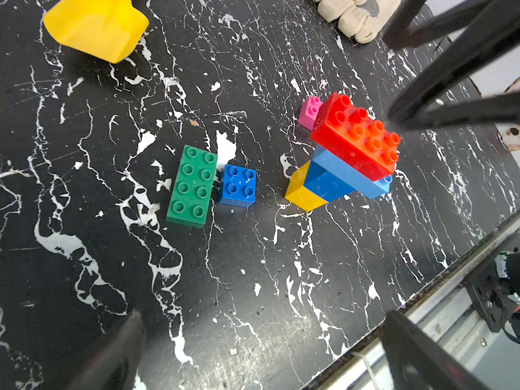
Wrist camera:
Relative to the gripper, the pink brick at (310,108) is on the right.
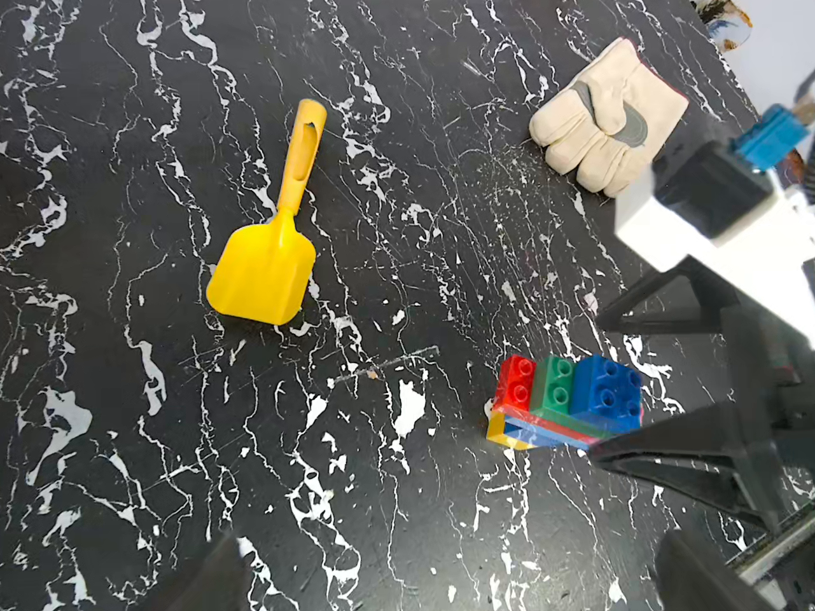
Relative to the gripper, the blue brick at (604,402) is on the right.
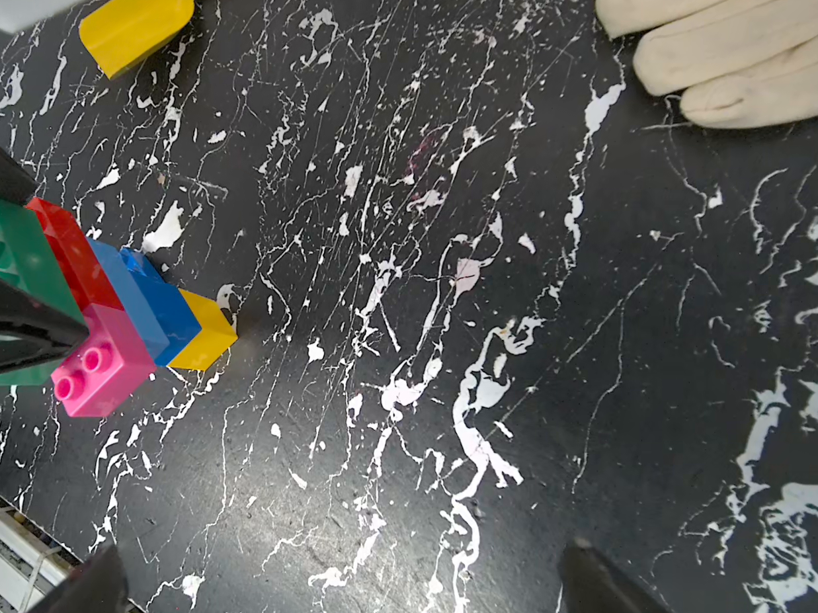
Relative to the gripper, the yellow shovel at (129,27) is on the left.
